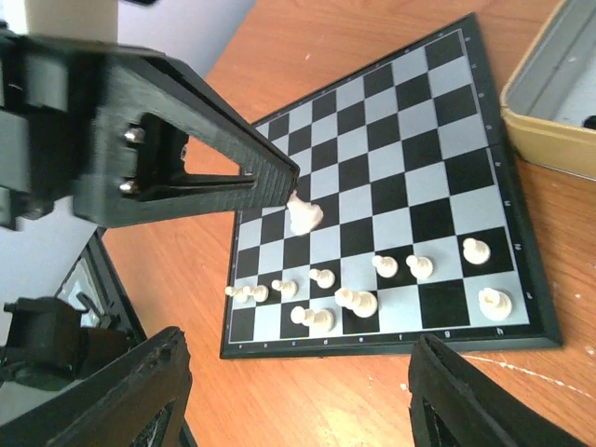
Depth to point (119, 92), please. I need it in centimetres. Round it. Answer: It's roughly 13 centimetres from the lens.
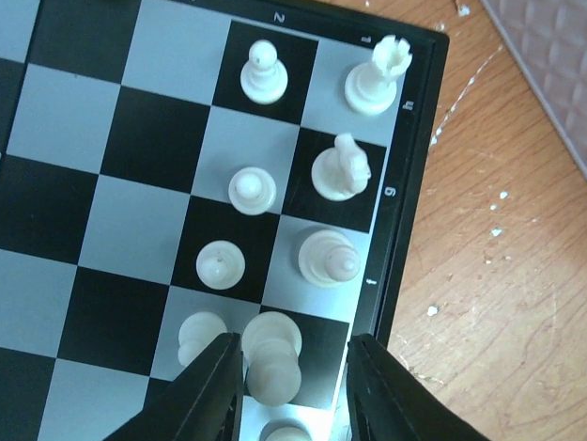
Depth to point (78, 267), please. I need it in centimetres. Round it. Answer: It's roughly 12 centimetres from the lens.
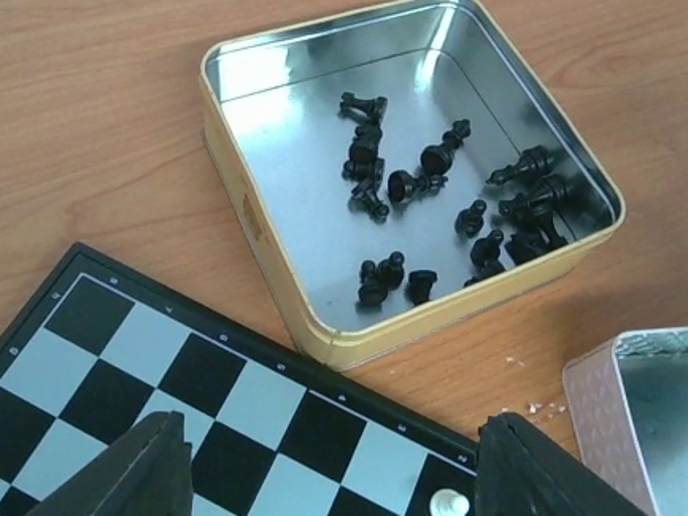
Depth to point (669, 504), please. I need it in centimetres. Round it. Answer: It's roughly 32 centimetres from the lens.
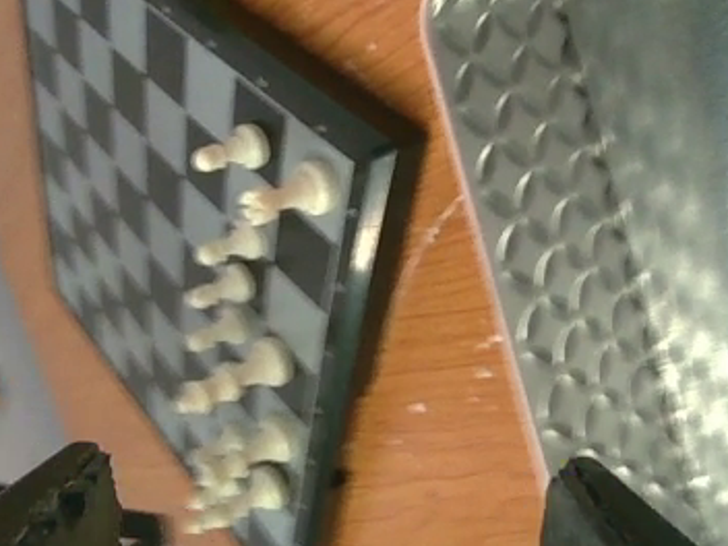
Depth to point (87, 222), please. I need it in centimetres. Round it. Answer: It's roughly 45 centimetres from the lens.
